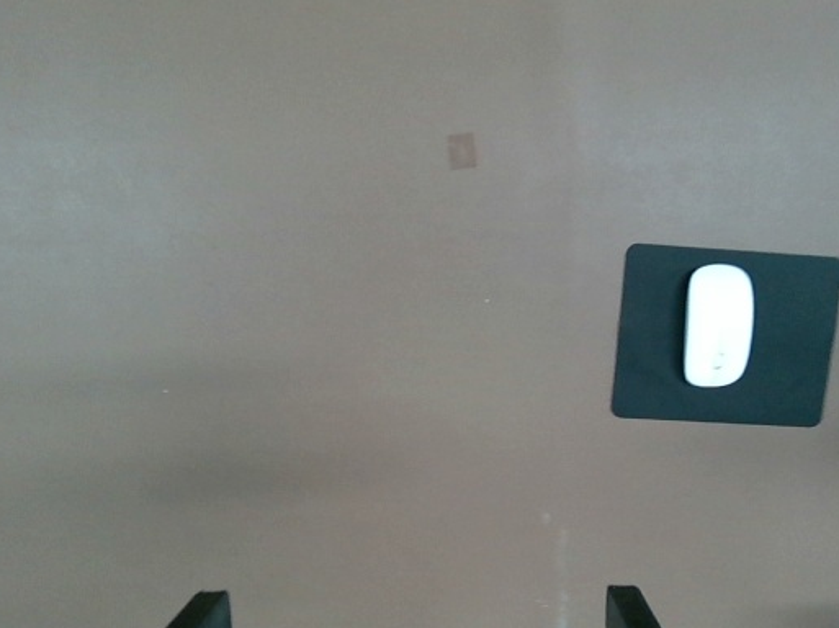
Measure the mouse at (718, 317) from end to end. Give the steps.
Actual size ≈ 11.4 cm
Endpoints: (718, 264), (718, 386)
Size in pixels = 386 - 264 = 122 px
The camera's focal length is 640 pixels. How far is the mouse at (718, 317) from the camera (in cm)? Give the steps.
Depth = focal length · actual size / size in pixels = 640 · 11.4 / 122 = 59.8 cm
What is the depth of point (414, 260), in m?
0.571
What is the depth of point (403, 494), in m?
0.608
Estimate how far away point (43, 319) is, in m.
0.568
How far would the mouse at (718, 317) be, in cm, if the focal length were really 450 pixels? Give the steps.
Depth = focal length · actual size / size in pixels = 450 · 11.4 / 122 = 42.0 cm
